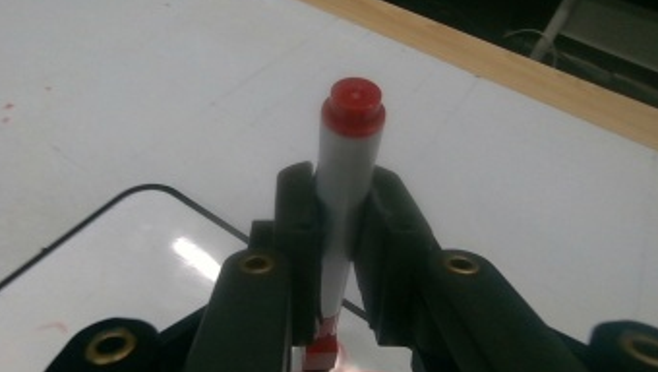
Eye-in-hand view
Input: Report the depth value at the small paddle-shaped whiteboard at <72, 295>.
Output: 0.158 m
Input: Of point <395, 57> and point <132, 192>, which has the smaller depth?
Output: Point <132, 192>
Input: What's the distance to point <297, 185> from the camera position?
Output: 0.093 m
Input: what is distance of point <132, 254> to the camera
Output: 0.174 m
Input: Tell which is farther away: point <188, 163> or point <140, 243>.
Output: Point <188, 163>
